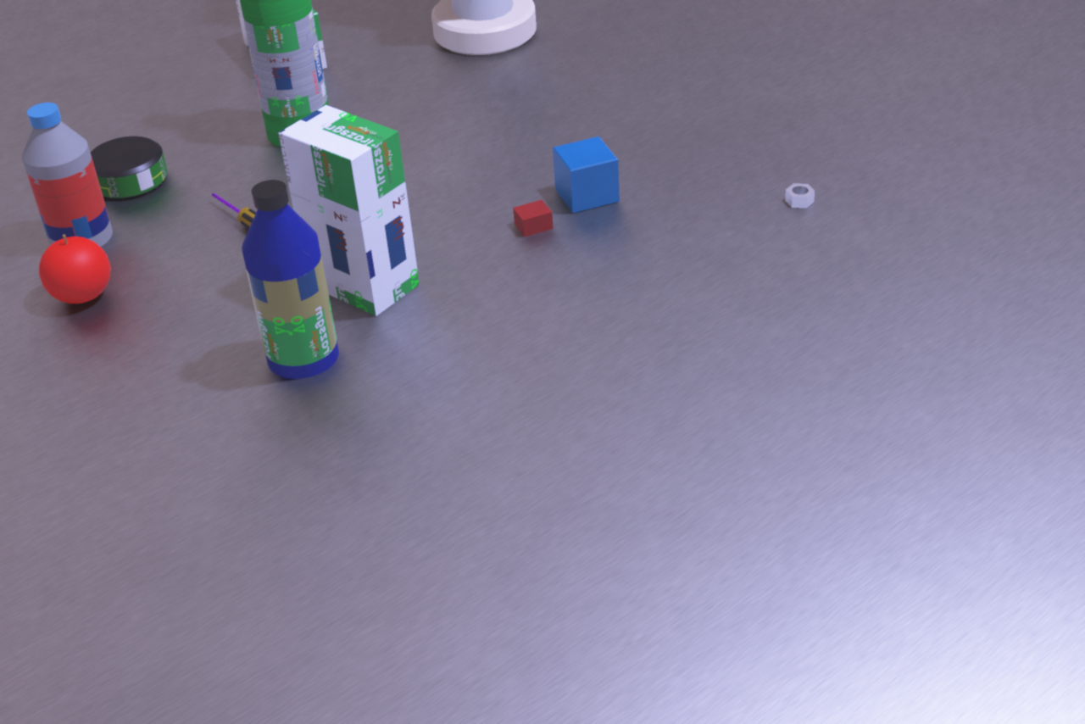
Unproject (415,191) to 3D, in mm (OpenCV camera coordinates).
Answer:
(-137, -184, 1592)

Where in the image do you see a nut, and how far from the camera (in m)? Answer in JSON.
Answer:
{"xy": [799, 195], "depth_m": 1.514}

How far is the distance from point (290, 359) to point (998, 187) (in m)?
0.748

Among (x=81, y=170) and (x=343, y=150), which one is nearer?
(x=343, y=150)

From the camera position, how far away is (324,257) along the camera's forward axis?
4.653ft

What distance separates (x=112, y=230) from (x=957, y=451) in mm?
897

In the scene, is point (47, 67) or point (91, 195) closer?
point (91, 195)

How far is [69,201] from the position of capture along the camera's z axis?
1.496 metres

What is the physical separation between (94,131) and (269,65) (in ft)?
0.871

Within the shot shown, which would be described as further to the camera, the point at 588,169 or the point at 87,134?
the point at 87,134

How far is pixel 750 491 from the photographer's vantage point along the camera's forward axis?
119.7cm

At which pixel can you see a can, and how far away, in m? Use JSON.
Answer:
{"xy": [129, 167], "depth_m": 1.599}

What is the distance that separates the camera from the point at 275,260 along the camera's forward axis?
1269 millimetres

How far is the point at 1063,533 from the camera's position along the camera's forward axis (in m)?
1.139

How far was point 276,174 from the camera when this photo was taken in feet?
5.374

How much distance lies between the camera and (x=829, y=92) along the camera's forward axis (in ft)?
5.600

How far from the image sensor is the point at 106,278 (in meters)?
1.451

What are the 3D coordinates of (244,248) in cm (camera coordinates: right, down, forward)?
(-26.0, -9.9, 128.5)

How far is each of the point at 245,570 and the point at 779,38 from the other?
1.015m
